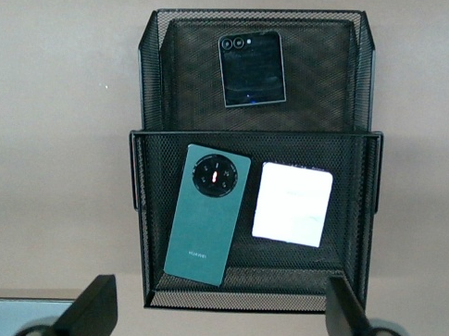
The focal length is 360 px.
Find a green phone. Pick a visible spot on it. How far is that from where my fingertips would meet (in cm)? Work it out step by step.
Where the fingertips would meet: at (224, 286), depth ≈ 16.4 cm
Green phone: at (208, 215), depth ≈ 39.1 cm
Ahead = object depth - fingertip depth = 39.1 - 16.4 = 22.7 cm
Right of the fingertips ≈ -3.3 cm
Down from the fingertips ≈ 0.5 cm
Straight-line distance = sqrt(ahead^2 + right^2 + down^2) = sqrt(22.7^2 + (-3.3)^2 + 0.5^2) = 22.9 cm
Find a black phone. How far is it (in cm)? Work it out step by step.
Position in the image: (252, 70)
Edge pixels: (248, 33), (255, 104)
Span in pixels = sqrt((255 - 248)^2 + (104 - 33)^2) = 71 px
True span ≈ 8.1 cm
Distance = focal length * true span / span in pixels = 360 * 8.1 / 71 = 41.1 cm
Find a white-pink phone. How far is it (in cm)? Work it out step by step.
Position in the image: (293, 204)
Edge pixels: (285, 241), (298, 168)
Span in pixels = sqrt((298 - 285)^2 + (241 - 168)^2) = 74 px
True span ≈ 8.2 cm
Distance = focal length * true span / span in pixels = 360 * 8.2 / 74 = 39.9 cm
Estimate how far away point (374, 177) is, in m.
0.371
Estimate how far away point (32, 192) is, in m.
0.539
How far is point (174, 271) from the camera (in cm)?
40.5
